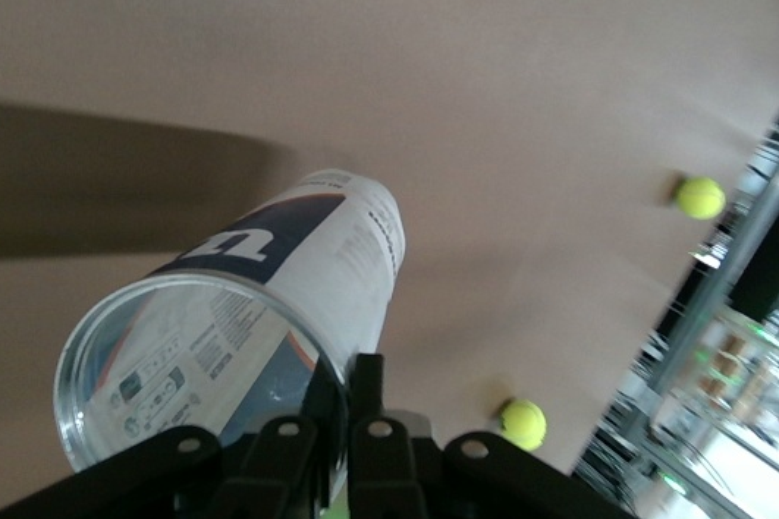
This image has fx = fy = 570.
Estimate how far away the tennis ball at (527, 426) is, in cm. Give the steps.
Actual size ≈ 7.0 cm
Endpoints: (502, 409), (544, 437)
Apparent size = sqrt((544 - 502)^2 + (437 - 409)^2) = 50 px
Depth = focal length * actual size / apparent size = 570 * 7.0 / 50 = 79.8 cm
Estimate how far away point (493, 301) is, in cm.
63.8
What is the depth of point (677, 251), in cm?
109.7
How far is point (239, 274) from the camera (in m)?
0.141
